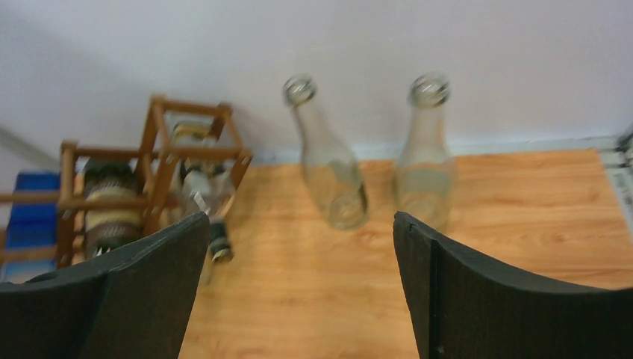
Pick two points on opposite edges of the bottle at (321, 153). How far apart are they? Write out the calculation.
Real size: about 6.2 cm
Edges: (301, 160), (346, 145)
Size in pixels = sqrt((346 - 301)^2 + (160 - 145)^2) = 47 px
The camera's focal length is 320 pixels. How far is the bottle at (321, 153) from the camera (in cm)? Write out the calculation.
Depth = focal length * real size / size in pixels = 320 * 6.2 / 47 = 42.2 cm
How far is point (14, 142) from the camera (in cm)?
71.6
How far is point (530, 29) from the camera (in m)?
0.38
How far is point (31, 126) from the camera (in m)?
0.68
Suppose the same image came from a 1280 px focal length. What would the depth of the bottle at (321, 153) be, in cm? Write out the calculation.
Depth = focal length * real size / size in pixels = 1280 * 6.2 / 47 = 168.9 cm
